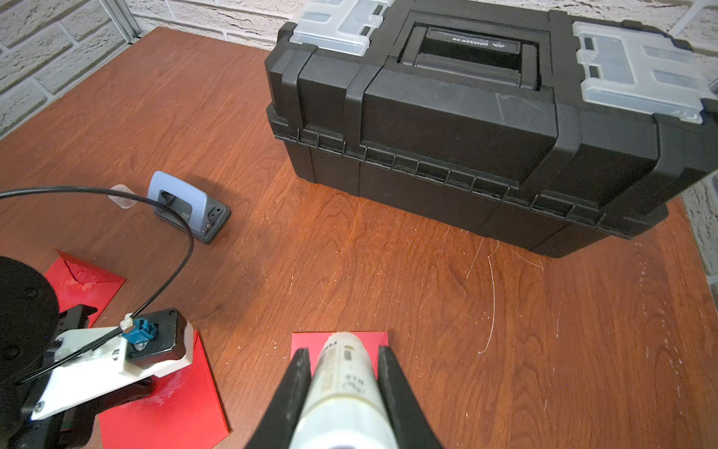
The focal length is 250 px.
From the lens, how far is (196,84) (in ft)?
1.720

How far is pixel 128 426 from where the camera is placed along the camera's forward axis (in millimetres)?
251

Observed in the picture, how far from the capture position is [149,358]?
19.0 centimetres

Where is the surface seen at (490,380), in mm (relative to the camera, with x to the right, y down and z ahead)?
(153, 159, 267)

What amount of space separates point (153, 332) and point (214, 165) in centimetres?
28.5

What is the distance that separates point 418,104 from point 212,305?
309 mm

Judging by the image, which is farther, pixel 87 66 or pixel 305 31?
pixel 87 66

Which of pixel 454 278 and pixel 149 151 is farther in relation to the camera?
pixel 149 151

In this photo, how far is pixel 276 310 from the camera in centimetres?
30.5

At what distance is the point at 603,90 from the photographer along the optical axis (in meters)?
0.206

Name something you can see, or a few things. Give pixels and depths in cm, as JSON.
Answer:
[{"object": "white glue stick", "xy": [346, 373], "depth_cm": 6.8}]

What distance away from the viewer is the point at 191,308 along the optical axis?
306 mm

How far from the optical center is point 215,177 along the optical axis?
15.90 inches

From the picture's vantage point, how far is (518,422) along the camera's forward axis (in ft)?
0.821

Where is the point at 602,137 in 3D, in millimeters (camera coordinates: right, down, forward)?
(198, -60, 194)

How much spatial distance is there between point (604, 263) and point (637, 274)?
1.38 inches

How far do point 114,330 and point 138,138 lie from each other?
395mm

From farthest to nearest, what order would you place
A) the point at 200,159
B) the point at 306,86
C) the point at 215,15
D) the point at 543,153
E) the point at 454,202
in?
1. the point at 215,15
2. the point at 200,159
3. the point at 454,202
4. the point at 306,86
5. the point at 543,153
